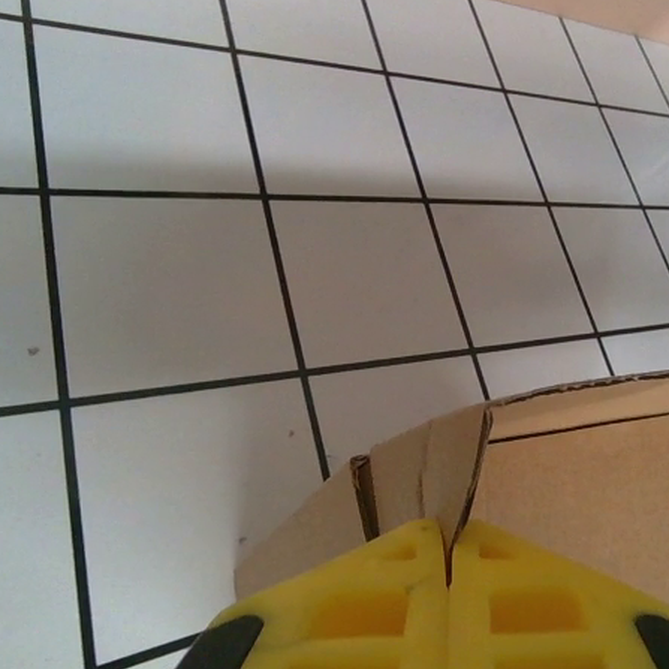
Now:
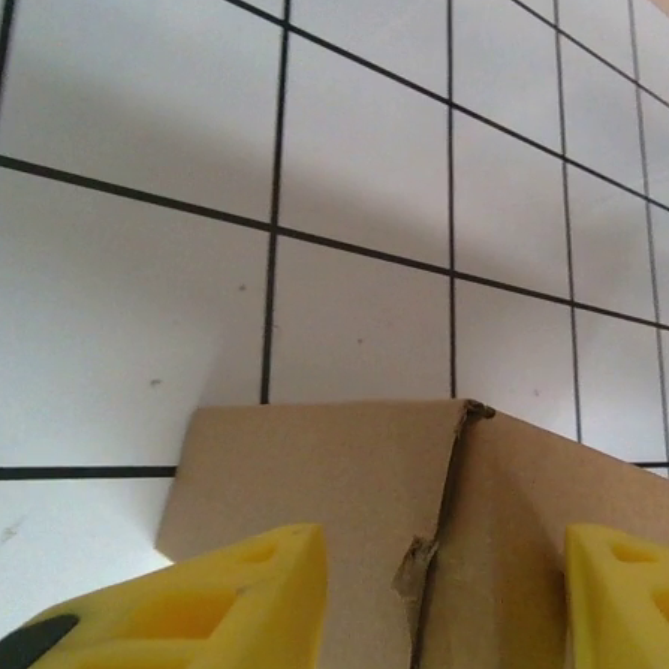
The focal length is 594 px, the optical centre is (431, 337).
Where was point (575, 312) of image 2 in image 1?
[602, 341]
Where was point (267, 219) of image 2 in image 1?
[295, 367]
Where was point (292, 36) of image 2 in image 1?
[272, 203]
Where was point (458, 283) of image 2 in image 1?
[481, 357]
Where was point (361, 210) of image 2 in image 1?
[373, 326]
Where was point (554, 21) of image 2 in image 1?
[499, 85]
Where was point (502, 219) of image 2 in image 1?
[504, 283]
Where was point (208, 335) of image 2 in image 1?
[275, 484]
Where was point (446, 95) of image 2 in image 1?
[419, 194]
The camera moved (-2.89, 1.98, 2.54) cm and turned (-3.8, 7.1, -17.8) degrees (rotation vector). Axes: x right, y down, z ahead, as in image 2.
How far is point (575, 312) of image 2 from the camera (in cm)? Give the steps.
Same point in image 1: (602, 341)
Lens distortion: small
Without the rotation = (602, 341) rotated by (3.8, -7.1, 17.8) degrees = (523, 342)
Disparity in x = 523 - 575 = -52 px
Pixels from centre = 523 - 431 = 92 px
Depth = (focal length * move right - pixels from centre * move ahead) / disparity = (594 * (-2.89) - 92 * 2.54) / (-52) = (-1716.66 - 233.68) / (-52) = -1950.34 / (-52) = 37.5 cm
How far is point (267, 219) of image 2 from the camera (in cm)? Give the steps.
Same point in image 1: (295, 367)
Lens distortion: small
Without the rotation = (295, 367) rotated by (3.8, -7.1, 17.8) degrees = (219, 272)
Disparity in y = 272 - 219 = 53 px
Pixels from centre = 272 - 337 = -65 px
Depth = (focal length * move down - pixels from centre * move ahead) / disparity = (594 * 1.98 - (-65) * 2.54) / 53 = (1176.12 - (-165.1)) / 53 = 1341.22 / 53 = 25.3 cm
